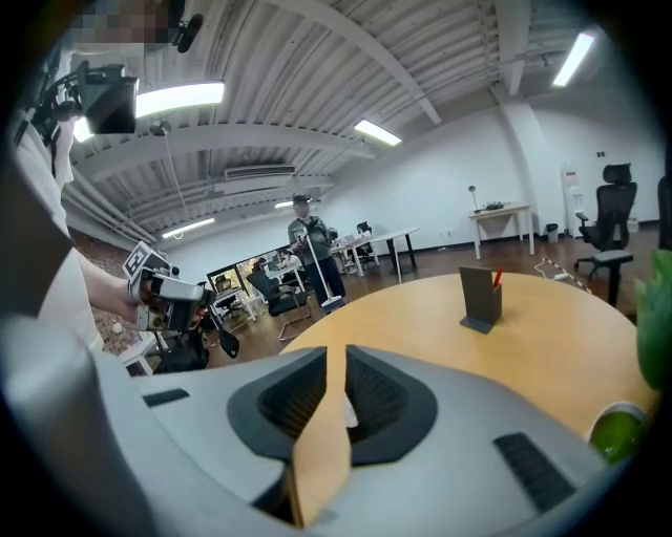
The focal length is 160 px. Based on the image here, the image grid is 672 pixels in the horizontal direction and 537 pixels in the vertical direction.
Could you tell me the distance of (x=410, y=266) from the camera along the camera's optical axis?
305.4cm

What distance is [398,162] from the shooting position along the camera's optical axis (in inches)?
126.15

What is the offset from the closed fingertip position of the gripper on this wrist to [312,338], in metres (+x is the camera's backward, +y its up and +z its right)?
(-0.446, -0.211, -0.076)

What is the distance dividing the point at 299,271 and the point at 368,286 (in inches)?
72.74

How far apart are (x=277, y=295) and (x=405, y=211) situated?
3.459 metres

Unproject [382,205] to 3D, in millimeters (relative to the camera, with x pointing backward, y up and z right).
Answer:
(-3970, 1656, 1278)

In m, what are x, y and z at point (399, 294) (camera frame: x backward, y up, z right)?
(-0.647, -0.117, 0.278)

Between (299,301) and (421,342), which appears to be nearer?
(421,342)

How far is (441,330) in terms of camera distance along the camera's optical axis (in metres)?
0.357

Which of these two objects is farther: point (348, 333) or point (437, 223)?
point (437, 223)

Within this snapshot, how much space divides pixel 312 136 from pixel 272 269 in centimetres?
301.4

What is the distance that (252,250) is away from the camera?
4764 mm

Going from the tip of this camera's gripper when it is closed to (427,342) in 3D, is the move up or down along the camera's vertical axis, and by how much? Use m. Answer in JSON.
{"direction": "down", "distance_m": 0.137}

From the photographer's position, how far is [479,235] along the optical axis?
2.591 meters

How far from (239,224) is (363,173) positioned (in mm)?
4029

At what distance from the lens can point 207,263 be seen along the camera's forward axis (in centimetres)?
399.5

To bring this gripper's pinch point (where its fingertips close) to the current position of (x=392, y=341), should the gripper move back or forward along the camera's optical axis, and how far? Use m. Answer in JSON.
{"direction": "forward", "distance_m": 0.293}

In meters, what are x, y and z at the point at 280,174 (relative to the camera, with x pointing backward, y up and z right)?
(-2.873, 1.887, -1.099)

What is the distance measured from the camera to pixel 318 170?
4057mm

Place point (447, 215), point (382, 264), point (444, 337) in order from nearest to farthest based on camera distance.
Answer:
point (444, 337) → point (447, 215) → point (382, 264)

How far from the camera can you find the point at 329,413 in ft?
0.821

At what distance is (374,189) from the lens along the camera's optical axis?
3.945 meters

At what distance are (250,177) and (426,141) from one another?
144.95 inches

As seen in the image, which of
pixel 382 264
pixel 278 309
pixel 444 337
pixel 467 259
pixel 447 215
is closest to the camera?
pixel 444 337

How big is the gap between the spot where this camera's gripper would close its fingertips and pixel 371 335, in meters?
0.408

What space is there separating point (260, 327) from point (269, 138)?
3153 mm
